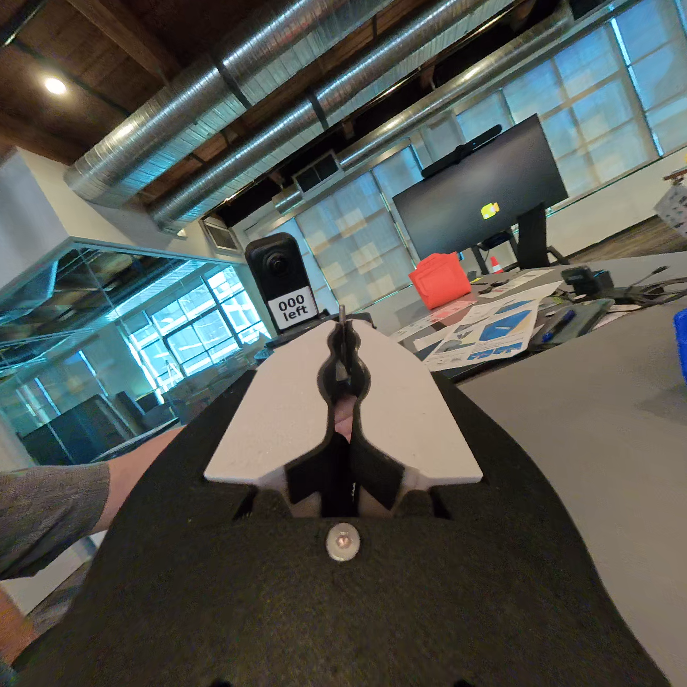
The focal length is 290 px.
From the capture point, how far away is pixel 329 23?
6.803ft

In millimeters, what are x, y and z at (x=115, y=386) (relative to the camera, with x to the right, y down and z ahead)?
(-3453, 652, 4356)

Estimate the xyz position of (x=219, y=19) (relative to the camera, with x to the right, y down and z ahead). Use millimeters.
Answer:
(-988, -2576, 2291)

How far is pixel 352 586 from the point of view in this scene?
0.147 feet

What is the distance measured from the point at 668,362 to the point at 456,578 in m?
0.493

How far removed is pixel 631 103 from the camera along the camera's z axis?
4.131m

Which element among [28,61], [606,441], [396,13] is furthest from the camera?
[396,13]

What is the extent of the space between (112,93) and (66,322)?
324.6 centimetres

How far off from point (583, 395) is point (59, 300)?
18.045ft

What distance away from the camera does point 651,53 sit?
3.987 m

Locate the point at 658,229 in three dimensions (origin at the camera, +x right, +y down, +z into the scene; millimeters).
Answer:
(4027, -1463, 3688)

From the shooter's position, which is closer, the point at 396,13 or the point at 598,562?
the point at 598,562

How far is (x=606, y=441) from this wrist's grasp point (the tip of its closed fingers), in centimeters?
32.7

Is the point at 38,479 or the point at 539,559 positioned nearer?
the point at 539,559

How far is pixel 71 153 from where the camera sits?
8.573ft

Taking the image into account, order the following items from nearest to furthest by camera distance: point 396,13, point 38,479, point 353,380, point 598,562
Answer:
point 353,380 < point 598,562 < point 38,479 < point 396,13

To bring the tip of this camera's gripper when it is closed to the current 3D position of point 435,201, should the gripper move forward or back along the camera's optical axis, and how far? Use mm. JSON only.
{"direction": "forward", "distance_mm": 3252}

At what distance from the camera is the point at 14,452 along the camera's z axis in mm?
2466

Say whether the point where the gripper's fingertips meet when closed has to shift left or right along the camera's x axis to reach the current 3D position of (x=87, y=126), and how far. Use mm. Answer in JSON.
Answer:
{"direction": "left", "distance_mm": 2285}

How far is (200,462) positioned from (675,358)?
0.529 metres

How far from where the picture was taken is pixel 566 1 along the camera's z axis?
331.8cm

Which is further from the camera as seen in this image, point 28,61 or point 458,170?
point 458,170

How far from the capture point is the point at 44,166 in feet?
7.596

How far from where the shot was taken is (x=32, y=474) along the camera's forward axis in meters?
0.354

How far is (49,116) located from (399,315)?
3295 mm

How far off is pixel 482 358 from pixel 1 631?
2.135 m

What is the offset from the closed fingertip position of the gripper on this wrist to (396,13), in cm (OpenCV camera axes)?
(55.8, -344.0, 286.3)
